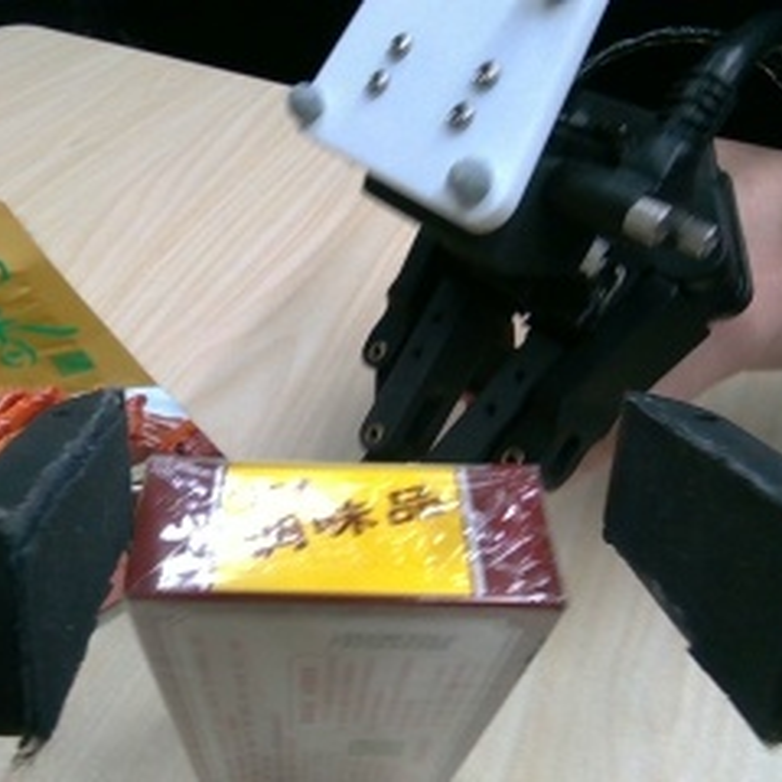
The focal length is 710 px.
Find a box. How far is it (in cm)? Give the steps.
Location: (347, 594)
Endpoints: (130, 617), (547, 628)
Size in the image = √((547 − 130)² + (628 − 617)²) = 417 px
Actual size ≈ 5.3 cm
Depth = focal length × actual size ÷ size in the image = 710 × 5.3 ÷ 417 = 9.0 cm
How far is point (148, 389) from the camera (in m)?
0.275
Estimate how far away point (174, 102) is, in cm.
44.4
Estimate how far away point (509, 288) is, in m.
0.163
